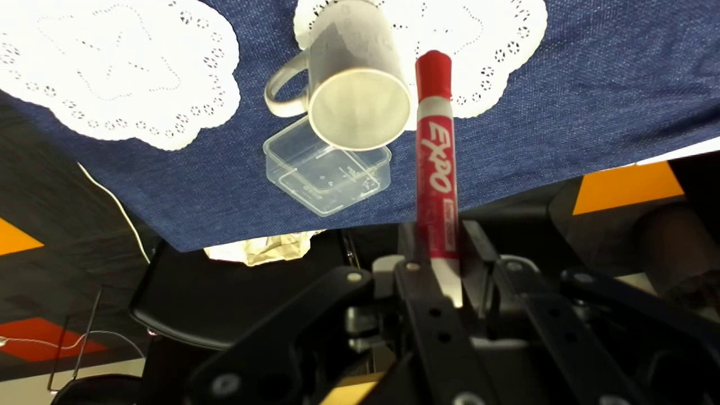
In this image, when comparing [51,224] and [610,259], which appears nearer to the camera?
[51,224]

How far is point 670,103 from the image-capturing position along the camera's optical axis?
0.514 metres

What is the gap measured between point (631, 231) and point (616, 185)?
0.468m

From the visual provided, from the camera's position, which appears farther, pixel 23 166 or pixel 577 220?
pixel 577 220

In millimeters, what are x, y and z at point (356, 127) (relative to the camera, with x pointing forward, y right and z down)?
(370, -6, -68)

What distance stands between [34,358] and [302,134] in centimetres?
341.7

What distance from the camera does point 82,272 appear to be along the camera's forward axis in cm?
203.6

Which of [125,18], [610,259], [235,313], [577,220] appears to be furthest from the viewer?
[610,259]

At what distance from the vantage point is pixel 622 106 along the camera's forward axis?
513mm

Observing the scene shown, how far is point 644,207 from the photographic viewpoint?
191.4 cm

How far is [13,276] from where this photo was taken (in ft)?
6.602

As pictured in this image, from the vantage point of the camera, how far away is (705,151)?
597 mm

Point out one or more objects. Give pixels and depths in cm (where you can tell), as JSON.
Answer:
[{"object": "red marker", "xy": [436, 163], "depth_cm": 18.2}, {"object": "mug", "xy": [360, 79]}]

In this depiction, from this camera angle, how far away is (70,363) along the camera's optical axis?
2.814 m

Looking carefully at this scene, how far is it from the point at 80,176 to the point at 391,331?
176.2 cm

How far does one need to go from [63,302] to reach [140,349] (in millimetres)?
670

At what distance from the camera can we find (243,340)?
0.095 metres

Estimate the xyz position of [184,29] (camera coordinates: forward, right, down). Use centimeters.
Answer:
(39.6, -17.1, -16.6)
